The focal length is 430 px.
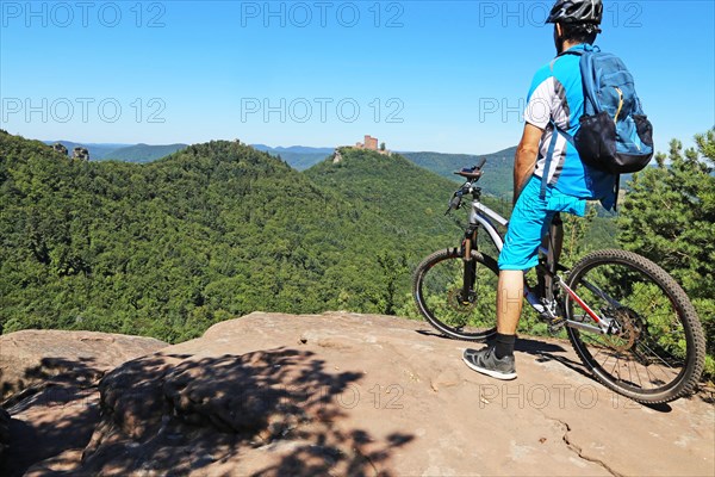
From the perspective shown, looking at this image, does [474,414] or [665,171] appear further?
[665,171]

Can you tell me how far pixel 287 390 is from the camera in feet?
8.38

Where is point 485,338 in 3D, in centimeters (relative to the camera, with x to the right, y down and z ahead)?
(105, 81, 350)

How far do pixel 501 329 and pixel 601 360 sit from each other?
3.27 ft

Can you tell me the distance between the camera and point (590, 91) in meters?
2.28

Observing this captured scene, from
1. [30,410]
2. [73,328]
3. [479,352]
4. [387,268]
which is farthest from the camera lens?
[73,328]

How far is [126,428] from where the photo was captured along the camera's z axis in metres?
2.79

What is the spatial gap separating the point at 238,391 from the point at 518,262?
6.12 feet

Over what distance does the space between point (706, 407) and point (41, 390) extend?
6307 millimetres

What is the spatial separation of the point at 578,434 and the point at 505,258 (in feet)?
3.36

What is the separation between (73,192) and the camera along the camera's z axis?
199 feet

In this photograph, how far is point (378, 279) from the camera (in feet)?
163

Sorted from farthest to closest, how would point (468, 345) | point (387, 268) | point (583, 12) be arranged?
point (387, 268)
point (468, 345)
point (583, 12)

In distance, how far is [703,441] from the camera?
2.23 meters

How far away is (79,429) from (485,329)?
12.0 feet

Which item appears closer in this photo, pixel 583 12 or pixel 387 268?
pixel 583 12

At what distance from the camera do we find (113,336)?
6.97 meters

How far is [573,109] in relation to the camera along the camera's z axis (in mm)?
2387

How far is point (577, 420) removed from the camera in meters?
2.37

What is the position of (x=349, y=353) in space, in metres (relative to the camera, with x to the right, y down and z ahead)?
(-0.06, 0.82, 3.07)

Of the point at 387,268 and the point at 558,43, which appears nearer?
the point at 558,43

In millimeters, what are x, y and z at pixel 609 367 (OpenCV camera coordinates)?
(1769, 907, 3010)

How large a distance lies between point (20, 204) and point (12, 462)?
65.9 m
